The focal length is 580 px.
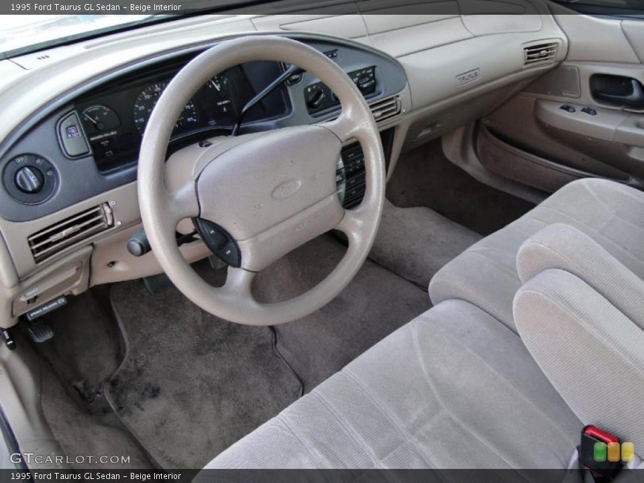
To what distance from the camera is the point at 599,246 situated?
104 cm

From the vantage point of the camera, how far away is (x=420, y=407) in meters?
1.13

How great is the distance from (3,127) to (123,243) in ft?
1.25

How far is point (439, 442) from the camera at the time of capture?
42.1 inches

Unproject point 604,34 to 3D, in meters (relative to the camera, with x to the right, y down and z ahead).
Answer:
(1.05, -0.77, 2.17)

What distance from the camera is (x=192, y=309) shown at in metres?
1.99

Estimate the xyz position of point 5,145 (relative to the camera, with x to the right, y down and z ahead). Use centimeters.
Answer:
(-61, -18, 112)

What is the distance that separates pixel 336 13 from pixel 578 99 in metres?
1.09

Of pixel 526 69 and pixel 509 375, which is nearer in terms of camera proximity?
pixel 509 375

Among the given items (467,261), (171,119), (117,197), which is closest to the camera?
(171,119)

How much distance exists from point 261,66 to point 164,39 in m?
0.26

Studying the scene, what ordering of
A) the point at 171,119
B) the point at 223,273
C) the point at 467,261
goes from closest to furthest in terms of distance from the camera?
the point at 171,119 < the point at 467,261 < the point at 223,273

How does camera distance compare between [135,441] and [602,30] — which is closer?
[135,441]

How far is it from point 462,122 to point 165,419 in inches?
65.9

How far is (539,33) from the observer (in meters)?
2.24

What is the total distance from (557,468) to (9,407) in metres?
1.28

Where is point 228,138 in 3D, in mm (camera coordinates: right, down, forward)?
(-207, -228, 1292)

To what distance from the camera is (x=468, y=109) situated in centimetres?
238

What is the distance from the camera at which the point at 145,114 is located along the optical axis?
1355mm

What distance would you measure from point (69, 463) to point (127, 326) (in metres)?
0.52

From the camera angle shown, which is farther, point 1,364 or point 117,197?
point 1,364

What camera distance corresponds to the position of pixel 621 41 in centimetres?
212

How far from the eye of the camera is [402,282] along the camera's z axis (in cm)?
218
